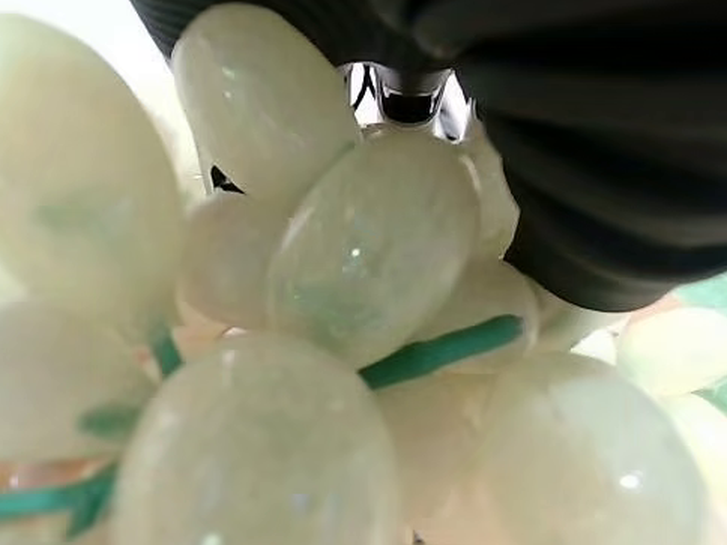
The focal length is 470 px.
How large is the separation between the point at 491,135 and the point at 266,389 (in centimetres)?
5.6

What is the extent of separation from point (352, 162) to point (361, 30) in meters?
0.02

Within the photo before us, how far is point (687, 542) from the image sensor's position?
0.292 ft

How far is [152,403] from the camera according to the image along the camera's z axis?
8.7cm

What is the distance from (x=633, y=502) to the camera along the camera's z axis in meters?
0.09

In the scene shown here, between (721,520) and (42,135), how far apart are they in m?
0.22

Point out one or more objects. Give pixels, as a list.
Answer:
- pale grapes [326,370]

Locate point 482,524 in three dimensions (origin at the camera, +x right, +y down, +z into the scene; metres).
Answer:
(0.025, 0.052, 0.094)

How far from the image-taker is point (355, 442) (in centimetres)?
8.6

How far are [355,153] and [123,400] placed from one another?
0.06 metres

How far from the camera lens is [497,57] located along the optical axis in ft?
0.18

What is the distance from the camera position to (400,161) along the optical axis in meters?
0.08

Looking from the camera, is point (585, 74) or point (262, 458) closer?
point (585, 74)

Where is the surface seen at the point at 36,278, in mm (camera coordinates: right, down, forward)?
(-69, 1, 101)

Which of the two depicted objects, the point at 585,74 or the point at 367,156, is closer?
the point at 585,74

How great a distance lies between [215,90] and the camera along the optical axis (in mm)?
80

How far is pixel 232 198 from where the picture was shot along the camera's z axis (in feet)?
0.31
